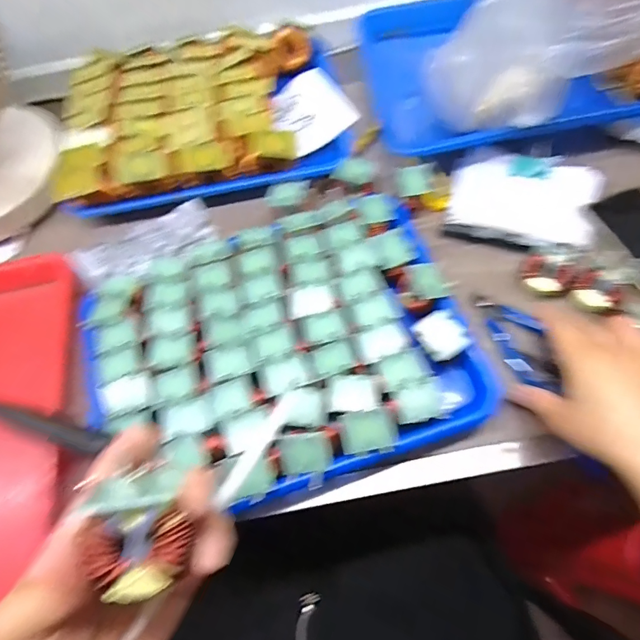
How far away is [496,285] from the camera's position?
400mm

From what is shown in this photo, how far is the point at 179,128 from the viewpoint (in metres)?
0.452

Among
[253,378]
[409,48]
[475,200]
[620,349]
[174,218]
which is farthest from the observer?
[409,48]

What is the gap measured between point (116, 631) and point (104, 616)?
0.42 inches

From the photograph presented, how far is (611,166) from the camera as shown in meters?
0.430

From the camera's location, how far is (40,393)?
1.483 ft

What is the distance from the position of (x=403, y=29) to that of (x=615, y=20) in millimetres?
266

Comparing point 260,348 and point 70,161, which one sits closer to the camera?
point 260,348

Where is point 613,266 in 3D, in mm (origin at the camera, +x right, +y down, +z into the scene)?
(266, -49, 372)

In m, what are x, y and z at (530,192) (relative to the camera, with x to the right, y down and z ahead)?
(0.223, -0.135, 0.435)

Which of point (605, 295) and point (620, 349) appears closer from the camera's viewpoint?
point (620, 349)

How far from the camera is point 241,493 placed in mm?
302

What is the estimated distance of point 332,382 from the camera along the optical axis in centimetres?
33.4

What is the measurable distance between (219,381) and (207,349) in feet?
0.107

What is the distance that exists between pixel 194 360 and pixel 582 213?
402mm

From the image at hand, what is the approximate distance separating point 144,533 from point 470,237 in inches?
15.16

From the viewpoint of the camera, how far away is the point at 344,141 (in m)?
0.473

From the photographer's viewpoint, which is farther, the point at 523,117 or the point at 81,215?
the point at 81,215

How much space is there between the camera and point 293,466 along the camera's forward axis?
0.314 metres

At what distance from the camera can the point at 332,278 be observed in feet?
1.215

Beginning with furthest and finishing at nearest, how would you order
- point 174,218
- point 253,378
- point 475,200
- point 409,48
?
point 409,48, point 475,200, point 174,218, point 253,378

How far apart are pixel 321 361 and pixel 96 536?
0.211m

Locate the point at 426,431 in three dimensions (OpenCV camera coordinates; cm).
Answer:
(8.2, 8.6, 31.7)
